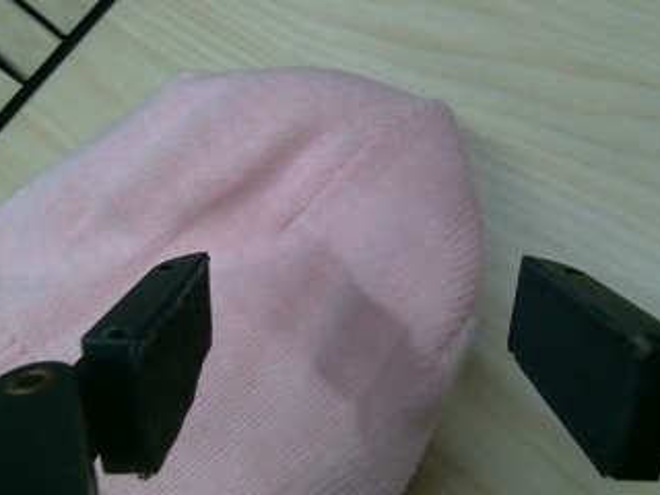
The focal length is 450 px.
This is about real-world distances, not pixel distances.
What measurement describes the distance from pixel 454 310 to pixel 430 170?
40 millimetres

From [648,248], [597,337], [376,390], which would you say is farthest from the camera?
[648,248]

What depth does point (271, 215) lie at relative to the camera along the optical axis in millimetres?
146

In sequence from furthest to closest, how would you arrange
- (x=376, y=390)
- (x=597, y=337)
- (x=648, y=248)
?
(x=648, y=248) > (x=376, y=390) > (x=597, y=337)

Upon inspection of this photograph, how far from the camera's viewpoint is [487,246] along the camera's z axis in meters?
0.15

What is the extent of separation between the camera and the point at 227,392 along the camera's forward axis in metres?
0.13

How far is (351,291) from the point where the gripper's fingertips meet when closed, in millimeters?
13

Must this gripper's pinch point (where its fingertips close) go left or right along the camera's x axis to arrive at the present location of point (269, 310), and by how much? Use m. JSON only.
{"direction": "left", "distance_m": 0.024}

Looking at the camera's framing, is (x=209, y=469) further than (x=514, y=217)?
No

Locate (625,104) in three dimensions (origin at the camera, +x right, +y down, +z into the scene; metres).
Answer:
(0.101, -0.049, 0.155)

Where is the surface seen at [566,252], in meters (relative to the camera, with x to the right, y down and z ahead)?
(0.076, 0.002, 0.147)

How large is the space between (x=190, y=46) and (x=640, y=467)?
222mm

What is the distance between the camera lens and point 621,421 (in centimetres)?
6.8

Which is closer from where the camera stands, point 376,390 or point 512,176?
point 376,390

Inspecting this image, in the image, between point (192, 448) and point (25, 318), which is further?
point (25, 318)

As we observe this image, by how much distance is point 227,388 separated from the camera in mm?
131

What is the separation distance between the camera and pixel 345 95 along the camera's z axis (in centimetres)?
13.7

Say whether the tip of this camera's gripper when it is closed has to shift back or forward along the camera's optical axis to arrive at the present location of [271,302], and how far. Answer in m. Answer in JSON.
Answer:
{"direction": "forward", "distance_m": 0.022}

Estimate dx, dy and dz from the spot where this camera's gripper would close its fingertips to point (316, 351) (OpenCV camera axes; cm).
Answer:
(-0.9, 2.1, 1.4)

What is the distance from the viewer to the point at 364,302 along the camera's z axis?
123mm

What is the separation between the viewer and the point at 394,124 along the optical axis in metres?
0.13

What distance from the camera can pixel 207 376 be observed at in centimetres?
13.3

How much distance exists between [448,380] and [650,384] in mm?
51

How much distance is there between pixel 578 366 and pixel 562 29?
141 millimetres

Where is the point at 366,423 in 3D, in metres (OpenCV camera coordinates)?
(0.009, 0.046, 0.117)

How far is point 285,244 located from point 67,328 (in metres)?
0.09

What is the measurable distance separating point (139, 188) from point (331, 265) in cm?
7.0
